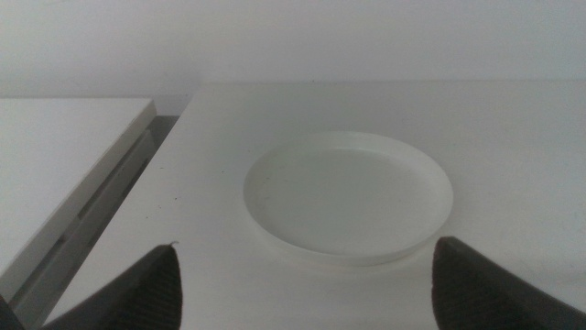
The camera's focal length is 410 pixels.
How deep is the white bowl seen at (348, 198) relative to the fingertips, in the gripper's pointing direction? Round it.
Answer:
25 centimeters.
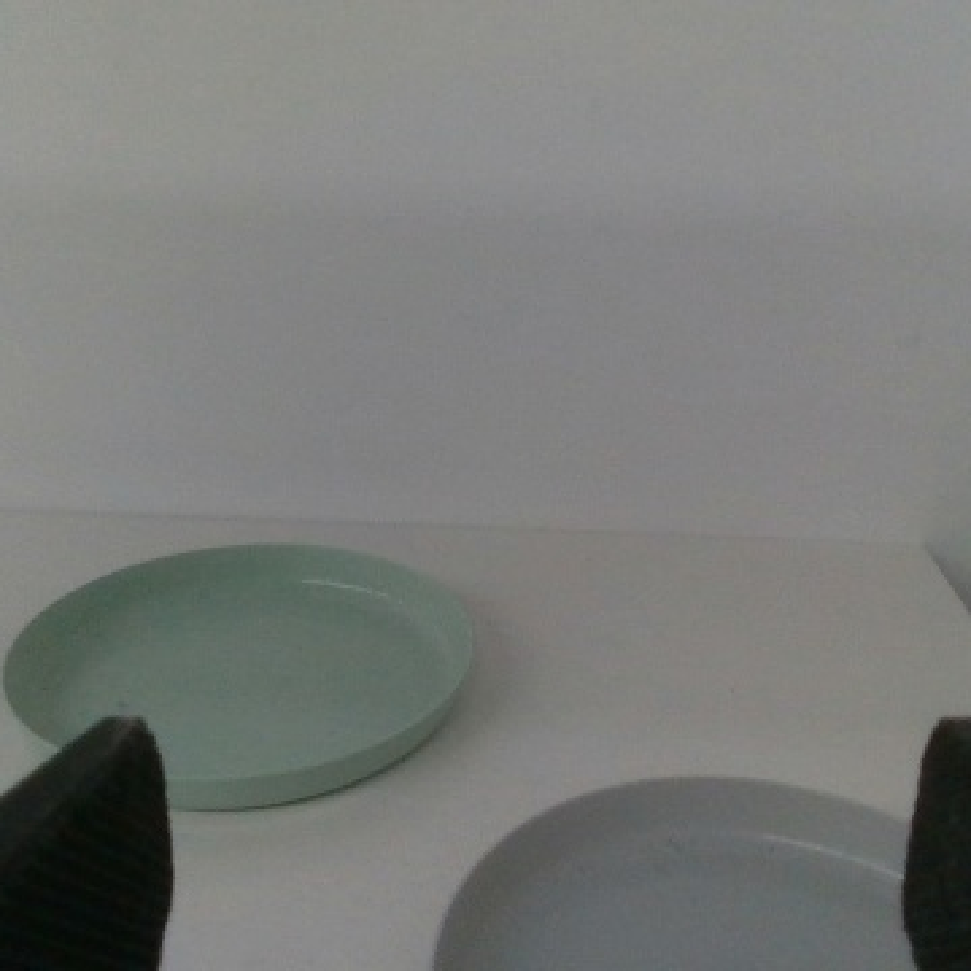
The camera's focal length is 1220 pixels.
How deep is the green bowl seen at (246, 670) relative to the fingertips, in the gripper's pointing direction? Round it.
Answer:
37 centimeters.
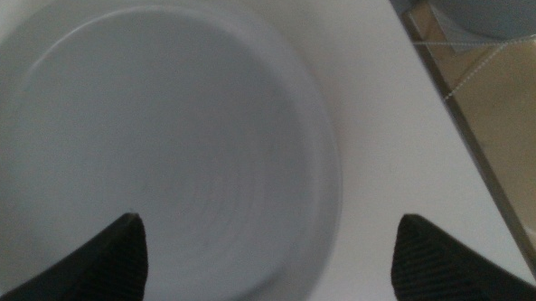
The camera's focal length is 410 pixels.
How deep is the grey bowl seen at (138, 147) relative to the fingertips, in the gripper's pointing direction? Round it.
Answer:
10 centimeters.
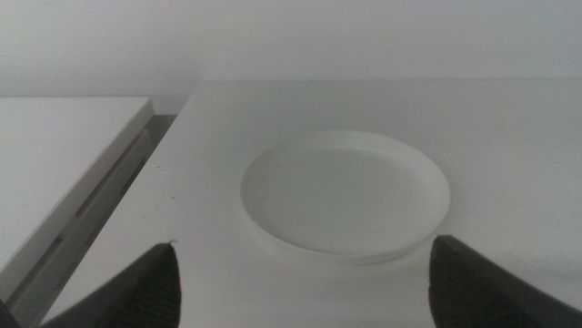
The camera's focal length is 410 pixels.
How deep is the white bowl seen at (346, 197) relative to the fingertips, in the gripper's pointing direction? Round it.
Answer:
25 centimeters.
